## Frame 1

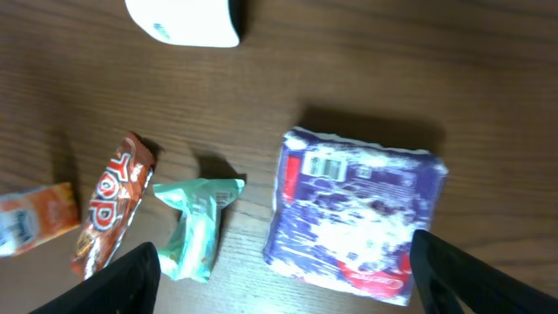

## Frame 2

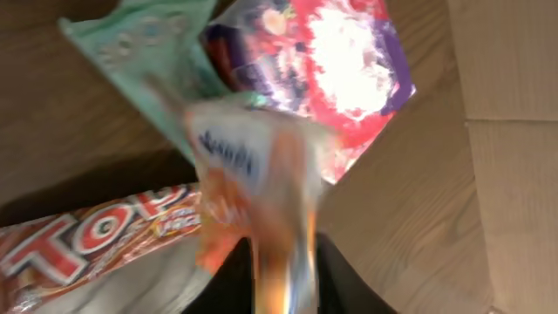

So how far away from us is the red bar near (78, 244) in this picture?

14.0 cm, roughly.

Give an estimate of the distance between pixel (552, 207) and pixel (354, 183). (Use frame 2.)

Around 28.9 cm.

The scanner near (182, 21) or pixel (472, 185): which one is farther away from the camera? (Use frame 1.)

It's pixel (472, 185).

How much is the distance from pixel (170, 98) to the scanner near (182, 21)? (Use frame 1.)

Roughly 9.4 cm.

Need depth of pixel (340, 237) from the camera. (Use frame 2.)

Close to 28.5 cm.

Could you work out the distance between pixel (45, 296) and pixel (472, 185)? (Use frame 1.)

Somewhere around 50.2 cm.

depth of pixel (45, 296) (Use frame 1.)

Roughly 35.0 cm.

